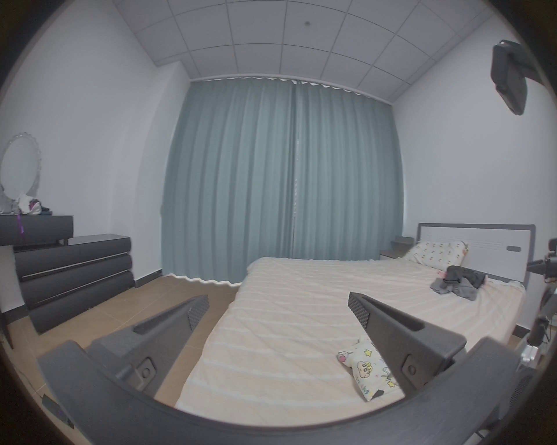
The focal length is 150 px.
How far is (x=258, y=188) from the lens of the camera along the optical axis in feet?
5.600

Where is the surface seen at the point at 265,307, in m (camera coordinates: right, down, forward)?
(-0.053, 0.371, 0.606)

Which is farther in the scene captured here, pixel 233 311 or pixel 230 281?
pixel 230 281

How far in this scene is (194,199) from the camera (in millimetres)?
1662

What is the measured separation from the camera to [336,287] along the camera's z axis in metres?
0.820

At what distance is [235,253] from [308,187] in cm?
115.5

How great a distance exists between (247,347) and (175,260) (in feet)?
5.815

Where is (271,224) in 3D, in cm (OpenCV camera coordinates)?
(-6.9, 2.0, 171.8)

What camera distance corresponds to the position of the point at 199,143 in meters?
1.652

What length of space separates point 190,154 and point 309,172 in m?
1.509

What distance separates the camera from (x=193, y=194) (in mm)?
1661

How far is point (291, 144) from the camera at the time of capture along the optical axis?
5.642 ft

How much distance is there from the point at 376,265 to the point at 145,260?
245.4 centimetres

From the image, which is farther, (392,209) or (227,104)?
(392,209)

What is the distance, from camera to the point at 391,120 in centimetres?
180.0

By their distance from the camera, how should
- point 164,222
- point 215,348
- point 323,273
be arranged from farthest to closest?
point 164,222
point 323,273
point 215,348

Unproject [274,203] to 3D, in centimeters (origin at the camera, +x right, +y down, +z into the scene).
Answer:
(-3.6, -21.6, 171.9)

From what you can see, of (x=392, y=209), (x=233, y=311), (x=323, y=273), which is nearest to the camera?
(x=233, y=311)

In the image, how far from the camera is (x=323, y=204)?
1751 mm

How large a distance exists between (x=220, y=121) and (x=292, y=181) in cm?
125.4

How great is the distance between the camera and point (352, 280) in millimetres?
924

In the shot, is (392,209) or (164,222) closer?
(164,222)

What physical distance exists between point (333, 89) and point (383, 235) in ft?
7.611
